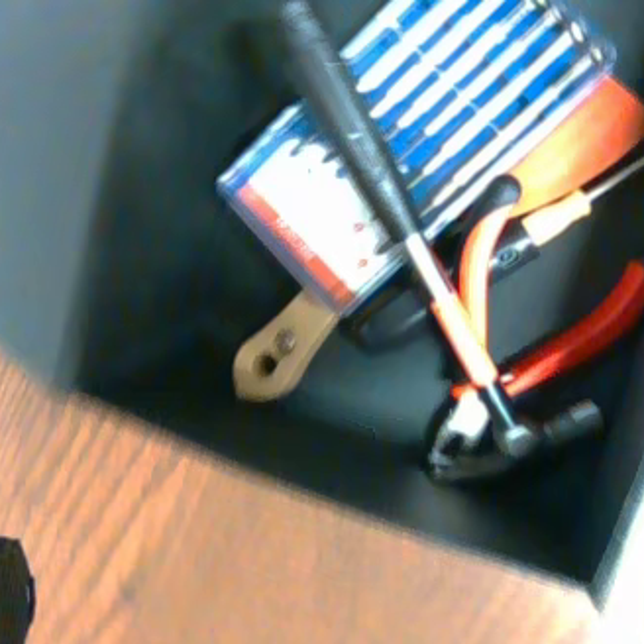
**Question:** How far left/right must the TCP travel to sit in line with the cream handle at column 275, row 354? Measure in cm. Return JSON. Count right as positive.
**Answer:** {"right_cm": -2.8}

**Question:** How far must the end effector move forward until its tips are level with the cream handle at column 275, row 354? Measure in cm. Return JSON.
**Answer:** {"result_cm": 16.3}

